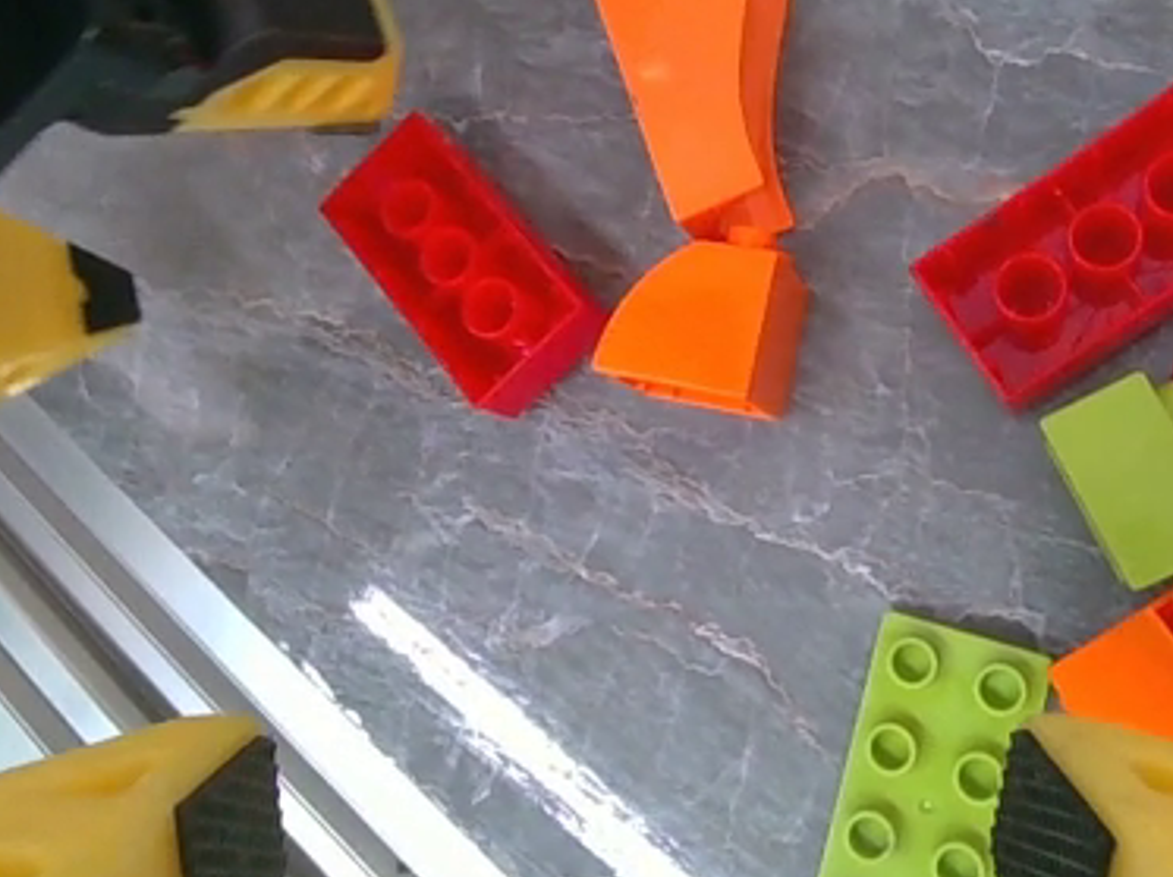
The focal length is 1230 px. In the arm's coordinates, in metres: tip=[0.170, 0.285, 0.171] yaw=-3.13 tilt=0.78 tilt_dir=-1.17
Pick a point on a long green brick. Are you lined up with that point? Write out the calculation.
Long green brick: pixel (932, 809)
Where the gripper would land if lowered straight down: (910, 688)
Error right in the image ≈ 0.003 m
Error up in the image ≈ -0.021 m
Image right, in the arm's axes = (cos(yaw), sin(yaw)) = (cos(-3.13), sin(-3.13)) = (-1.000, -0.012)
Image up, in the arm's axes = (-sin(yaw), cos(yaw)) = (0.012, -1.000)
Move = error right * image right + error up * image up = 0.003 * (-1.000, -0.012) + (-0.021) * (0.012, -1.000) = (-0.003, 0.021) m
Target = tip + move = (0.170, 0.285) + (-0.003, 0.021) = (0.167, 0.306) m
Length of the move = sqrt((-0.003)^2 + 0.021^2) = 0.021 m
Lined up (within 0.02 m)? 0.021 >= 0.02, so no
